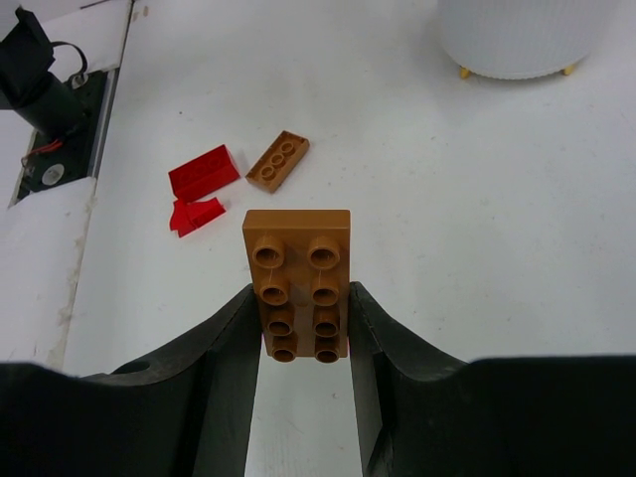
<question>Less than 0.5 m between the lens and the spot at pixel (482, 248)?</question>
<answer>Yep</answer>
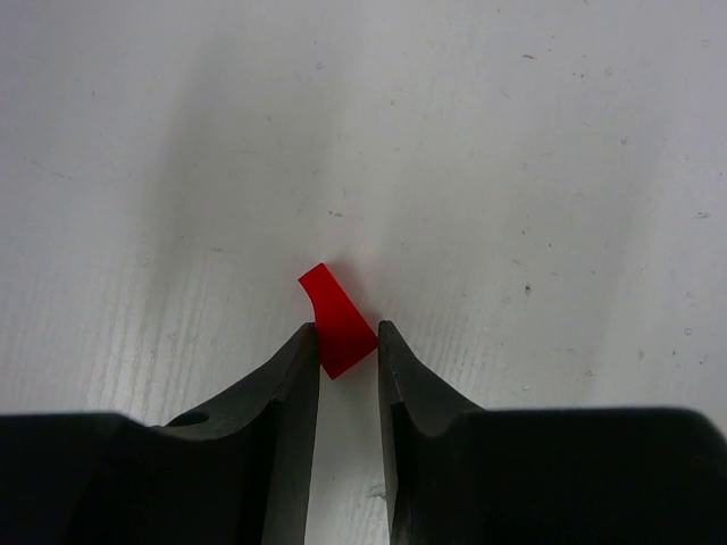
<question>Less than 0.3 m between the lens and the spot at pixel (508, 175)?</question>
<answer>Yep</answer>
